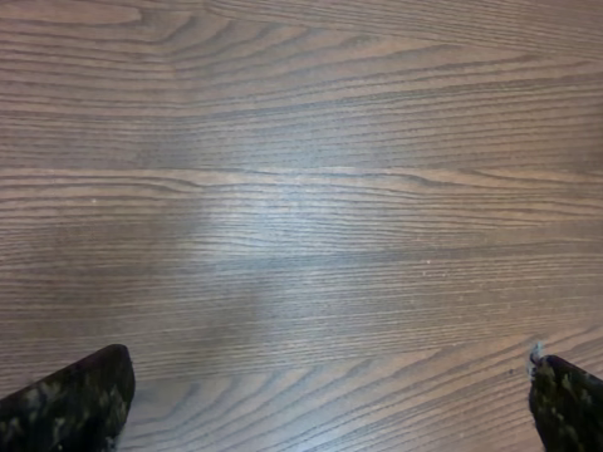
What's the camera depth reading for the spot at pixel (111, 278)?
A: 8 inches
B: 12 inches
B
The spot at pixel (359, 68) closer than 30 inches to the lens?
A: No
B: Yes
B
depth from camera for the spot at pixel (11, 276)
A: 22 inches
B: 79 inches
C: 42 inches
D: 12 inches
D
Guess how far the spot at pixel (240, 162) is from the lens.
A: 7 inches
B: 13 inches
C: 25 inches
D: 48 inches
B
